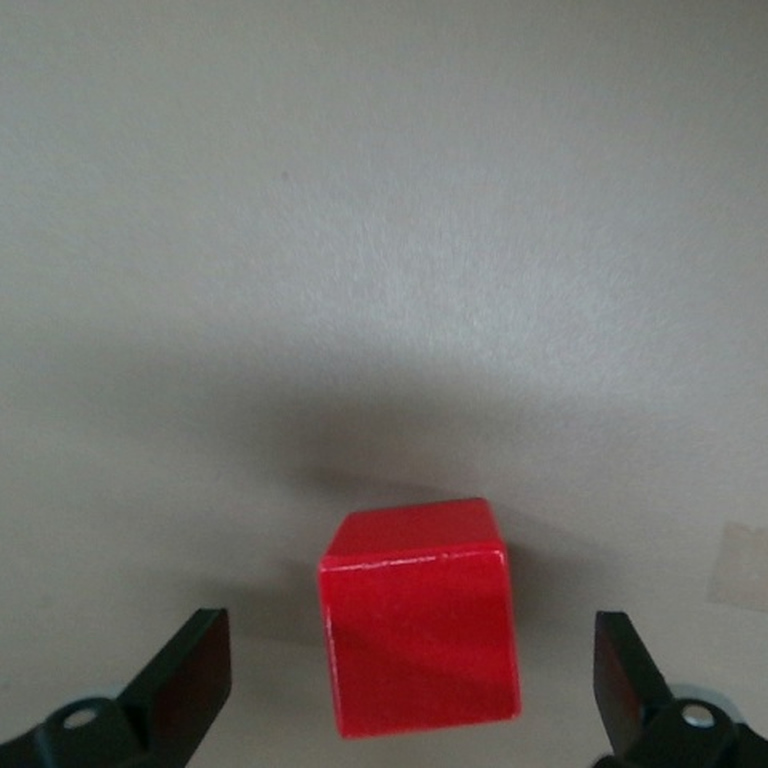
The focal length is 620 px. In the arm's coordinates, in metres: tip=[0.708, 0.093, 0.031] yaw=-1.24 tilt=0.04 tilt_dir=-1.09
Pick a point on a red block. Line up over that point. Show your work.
Red block: pixel (416, 616)
Spot straight below the gripper: (414, 625)
Error right in the image ≈ 0.001 m
Error up in the image ≈ 0.003 m
Image right, in the arm's axes = (cos(yaw), sin(yaw)) = (cos(-1.24), sin(-1.24)) = (0.325, -0.946)
Image up, in the arm's axes = (-sin(yaw), cos(yaw)) = (0.946, 0.325)
Move = error right * image right + error up * image up = 0.001 * (0.325, -0.946) + 0.003 * (0.946, 0.325) = (0.003, 0.000) m
New position = tip + move = (0.708, 0.093) + (0.003, 0.000) = (0.711, 0.093) m
Length of the move = sqrt(0.003^2 + 0.000^2) = 0.003 m
Lined up already (within 0.02 m)? 0.003 < 0.02, so yes
